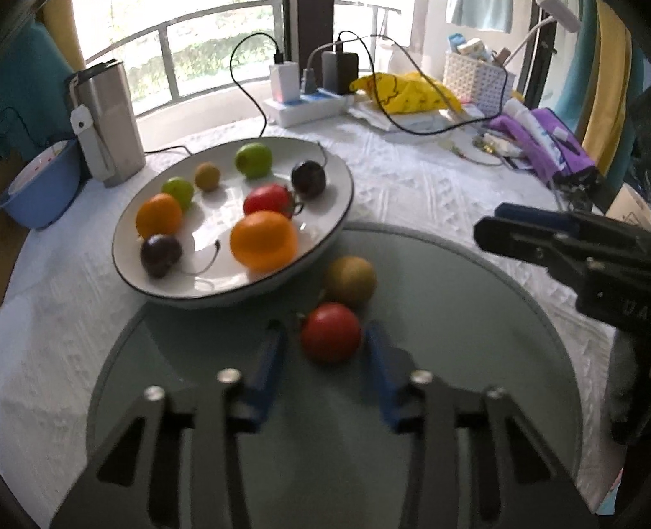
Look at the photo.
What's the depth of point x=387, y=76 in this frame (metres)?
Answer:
roughly 0.255 m
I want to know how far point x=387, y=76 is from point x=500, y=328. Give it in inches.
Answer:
roughly 12.1 in
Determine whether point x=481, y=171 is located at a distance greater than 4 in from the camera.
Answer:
yes
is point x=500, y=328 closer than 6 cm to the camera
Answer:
no
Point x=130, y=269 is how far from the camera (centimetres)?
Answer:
roughly 12.3 cm
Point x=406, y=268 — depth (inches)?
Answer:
roughly 6.2 in
